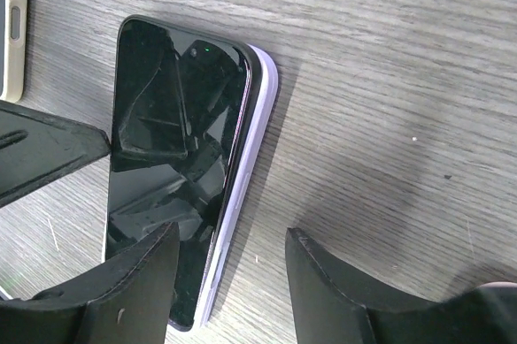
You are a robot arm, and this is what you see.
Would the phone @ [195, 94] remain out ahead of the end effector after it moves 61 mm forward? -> No.
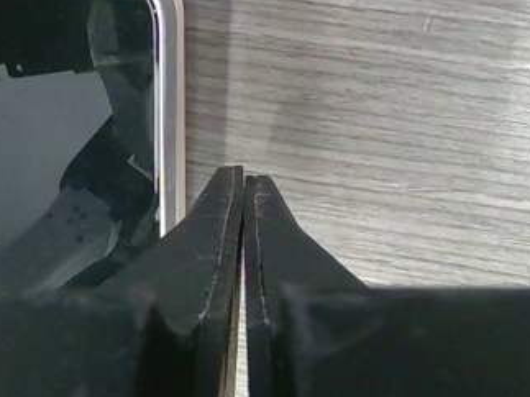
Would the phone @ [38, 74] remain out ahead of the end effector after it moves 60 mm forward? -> No.
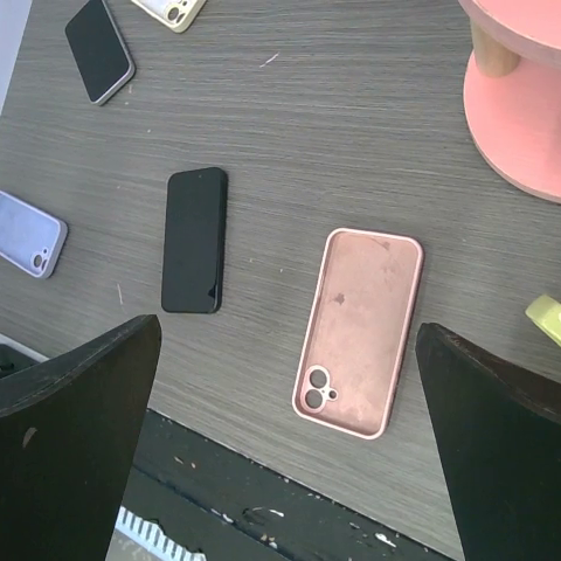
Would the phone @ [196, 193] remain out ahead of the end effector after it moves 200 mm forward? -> Yes.
